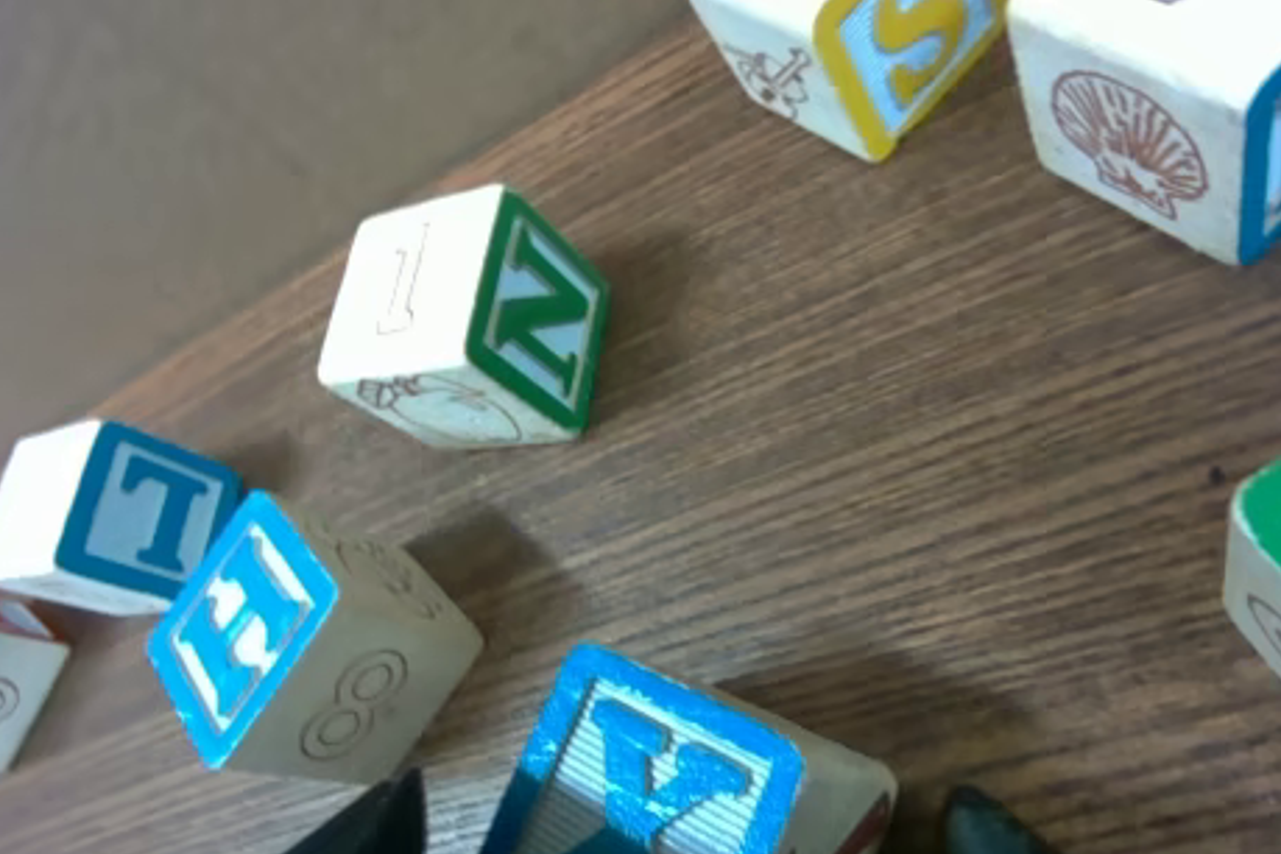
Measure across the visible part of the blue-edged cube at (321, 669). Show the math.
Real span: about 4.0 cm
Opposite edges: (192, 581), (418, 735)
Span in pixels = sqrt((418 - 192)^2 + (735 - 581)^2) = 273 px
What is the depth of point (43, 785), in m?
0.188
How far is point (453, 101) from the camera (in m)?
0.183
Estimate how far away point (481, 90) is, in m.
0.182
